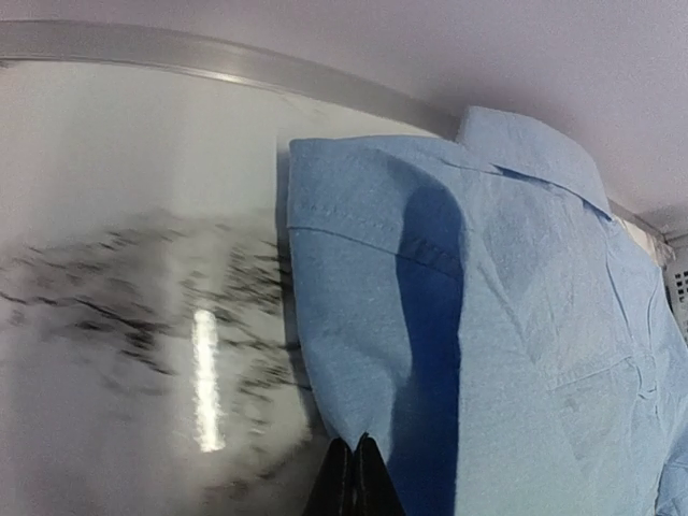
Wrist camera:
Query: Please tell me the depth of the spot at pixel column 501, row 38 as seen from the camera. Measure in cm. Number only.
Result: 12.8
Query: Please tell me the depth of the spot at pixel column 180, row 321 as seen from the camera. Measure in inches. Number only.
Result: 3.3
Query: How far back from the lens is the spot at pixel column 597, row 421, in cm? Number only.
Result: 16.5
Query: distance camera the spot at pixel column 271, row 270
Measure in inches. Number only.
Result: 4.0
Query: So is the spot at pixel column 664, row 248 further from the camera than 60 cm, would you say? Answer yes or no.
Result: no
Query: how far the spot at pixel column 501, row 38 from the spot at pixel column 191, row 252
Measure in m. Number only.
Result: 0.150
